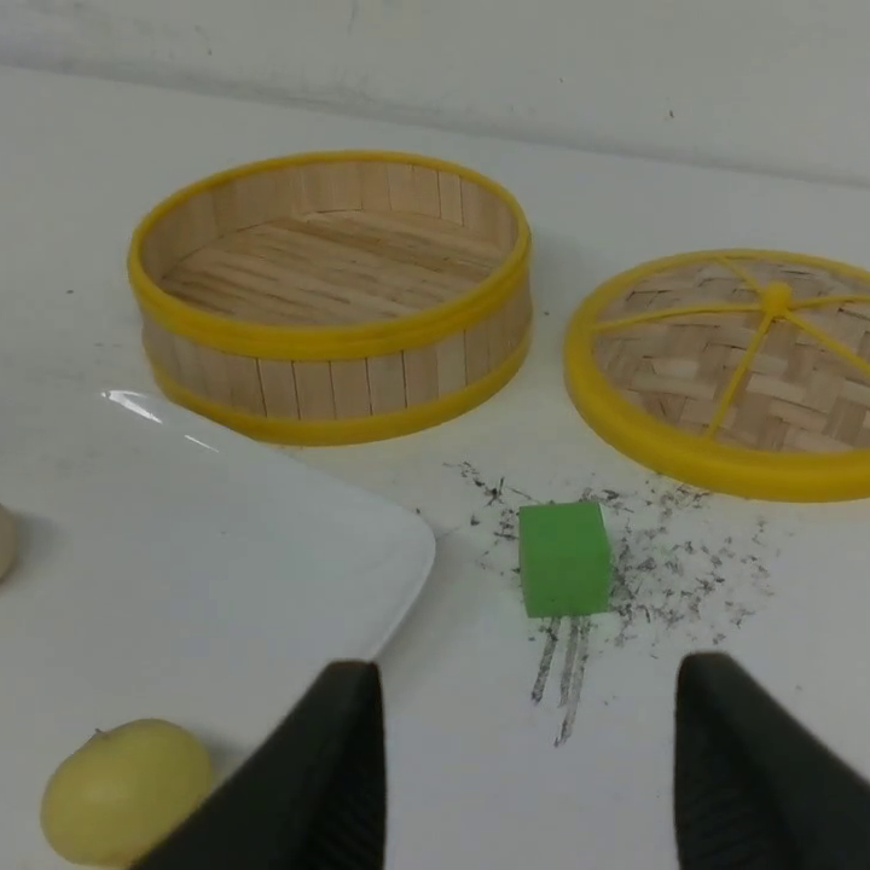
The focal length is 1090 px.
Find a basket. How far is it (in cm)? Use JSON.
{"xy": [329, 267], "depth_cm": 65.0}
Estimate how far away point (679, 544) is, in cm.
49.8
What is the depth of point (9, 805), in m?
0.388
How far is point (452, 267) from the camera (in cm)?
64.6
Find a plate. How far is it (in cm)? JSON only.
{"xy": [221, 572], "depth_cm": 47.9}
